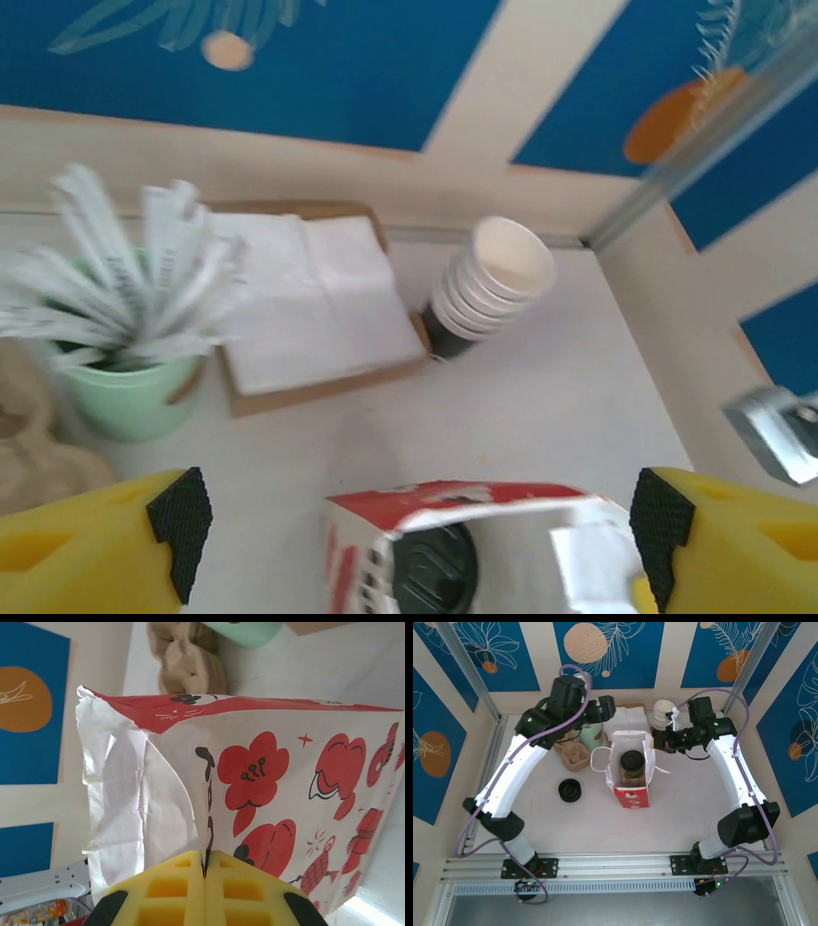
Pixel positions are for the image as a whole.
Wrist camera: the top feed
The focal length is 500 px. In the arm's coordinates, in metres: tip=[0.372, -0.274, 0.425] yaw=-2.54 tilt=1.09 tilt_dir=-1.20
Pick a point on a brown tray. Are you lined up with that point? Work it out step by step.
Brown tray: at (319, 389)
Going straight down, the gripper lands at: (220, 607)
Offset right in the image ≈ 0.057 m
Offset up in the image ≈ 0.191 m
Image right, in the arm's axes = (cos(yaw), sin(yaw)) = (cos(-2.54), sin(-2.54)) = (-0.824, -0.566)
Image up, in the arm's axes = (-sin(yaw), cos(yaw)) = (0.566, -0.824)
Move = offset right · image right + offset up · image up = 0.057 · (-0.824, -0.566) + 0.191 · (0.566, -0.824) = (0.061, -0.190) m
New position = tip + move = (0.372, -0.274) + (0.061, -0.190) = (0.433, -0.464) m
Distance to move = √(0.061² + (-0.190)²) = 0.200 m
Lined up (within 0.02 m)? 0.200 ≥ 0.02, so no
